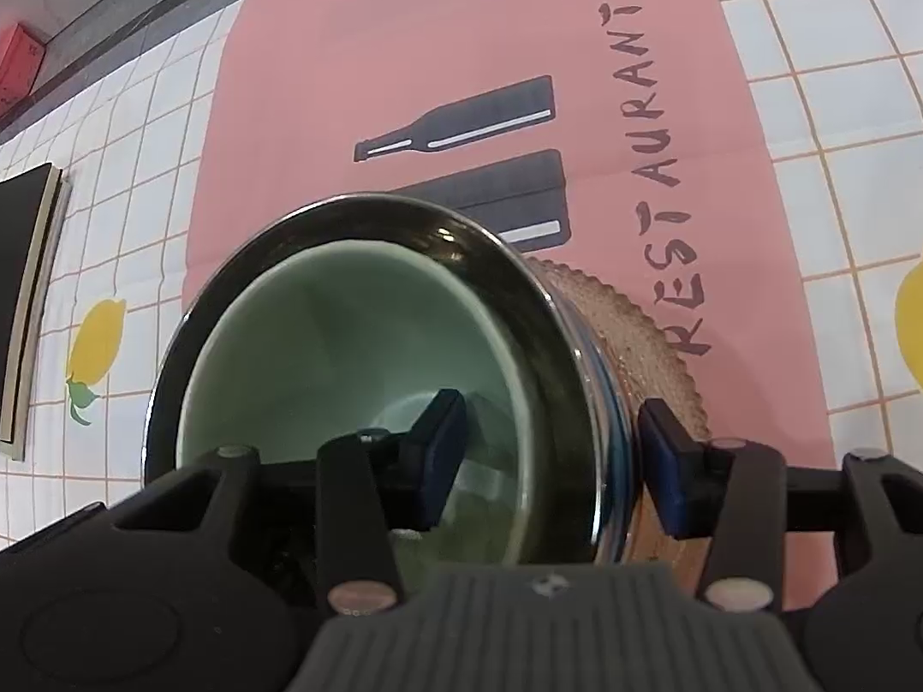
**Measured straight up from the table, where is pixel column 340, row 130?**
0.0 cm

